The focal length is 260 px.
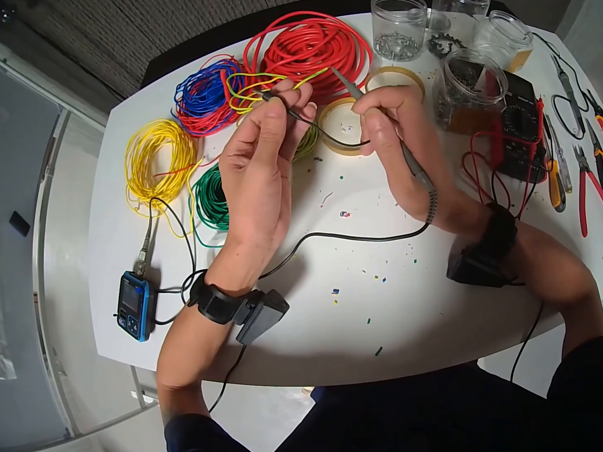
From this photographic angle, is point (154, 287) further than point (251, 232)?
Yes

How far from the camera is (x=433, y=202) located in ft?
0.608

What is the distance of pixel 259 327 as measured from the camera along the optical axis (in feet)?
0.829

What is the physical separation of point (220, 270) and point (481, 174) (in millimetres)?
330

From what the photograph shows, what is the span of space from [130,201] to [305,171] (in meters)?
0.315

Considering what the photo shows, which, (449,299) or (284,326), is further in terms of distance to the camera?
(284,326)

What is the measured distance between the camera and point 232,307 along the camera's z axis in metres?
0.244

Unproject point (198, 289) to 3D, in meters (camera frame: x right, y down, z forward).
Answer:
(-0.102, 0.062, 0.232)

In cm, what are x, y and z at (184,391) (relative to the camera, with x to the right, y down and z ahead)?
(-14.4, 19.7, 23.7)

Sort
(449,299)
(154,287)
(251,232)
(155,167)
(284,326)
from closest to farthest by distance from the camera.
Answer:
(251,232)
(449,299)
(284,326)
(154,287)
(155,167)

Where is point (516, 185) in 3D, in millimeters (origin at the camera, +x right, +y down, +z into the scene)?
(287, -55, 250)

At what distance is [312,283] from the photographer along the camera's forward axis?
11.75 inches

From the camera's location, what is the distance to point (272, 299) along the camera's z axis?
0.254m

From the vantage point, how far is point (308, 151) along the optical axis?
1.048 ft

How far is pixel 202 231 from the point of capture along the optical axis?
1.127 ft

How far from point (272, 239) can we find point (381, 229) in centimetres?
13.4

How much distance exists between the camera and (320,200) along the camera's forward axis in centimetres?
31.3

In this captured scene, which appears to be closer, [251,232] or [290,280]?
[251,232]

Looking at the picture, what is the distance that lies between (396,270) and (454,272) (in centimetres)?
6.9

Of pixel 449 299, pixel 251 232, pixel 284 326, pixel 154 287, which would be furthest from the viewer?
pixel 154 287

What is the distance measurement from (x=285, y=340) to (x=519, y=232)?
291mm

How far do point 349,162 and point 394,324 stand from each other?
20.4cm

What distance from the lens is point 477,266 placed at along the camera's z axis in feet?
0.714
